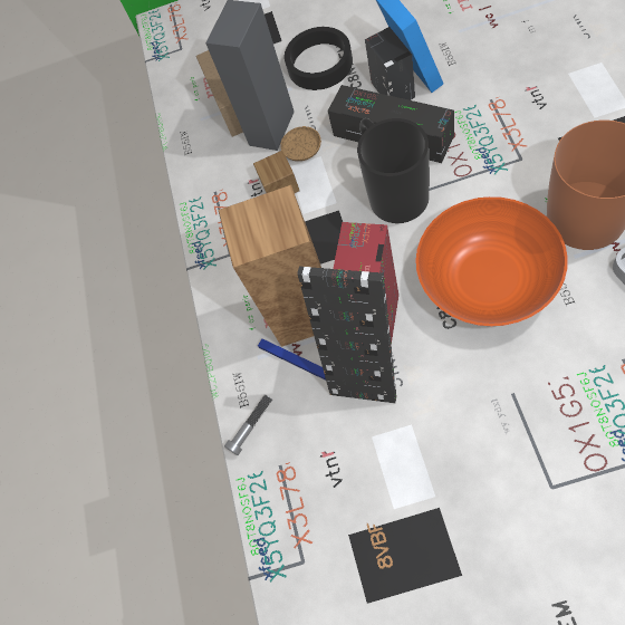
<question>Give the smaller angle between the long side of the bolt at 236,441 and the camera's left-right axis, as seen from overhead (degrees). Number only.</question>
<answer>55</answer>
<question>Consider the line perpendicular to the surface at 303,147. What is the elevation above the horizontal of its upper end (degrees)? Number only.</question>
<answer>90</answer>
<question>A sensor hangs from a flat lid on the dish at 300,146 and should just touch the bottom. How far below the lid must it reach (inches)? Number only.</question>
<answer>0.3</answer>
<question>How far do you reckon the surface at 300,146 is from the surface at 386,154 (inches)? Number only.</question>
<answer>5.4</answer>
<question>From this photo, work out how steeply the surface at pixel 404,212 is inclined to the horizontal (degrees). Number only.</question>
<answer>88</answer>
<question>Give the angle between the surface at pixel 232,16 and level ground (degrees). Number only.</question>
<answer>0</answer>
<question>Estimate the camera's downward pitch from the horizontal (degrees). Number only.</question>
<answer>63</answer>
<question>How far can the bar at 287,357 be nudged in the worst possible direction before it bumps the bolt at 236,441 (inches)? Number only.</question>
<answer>1.8</answer>
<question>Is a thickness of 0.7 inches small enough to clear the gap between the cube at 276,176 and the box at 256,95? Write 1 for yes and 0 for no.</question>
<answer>1</answer>
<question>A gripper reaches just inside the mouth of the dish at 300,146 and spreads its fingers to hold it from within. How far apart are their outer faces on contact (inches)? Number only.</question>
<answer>2.0</answer>
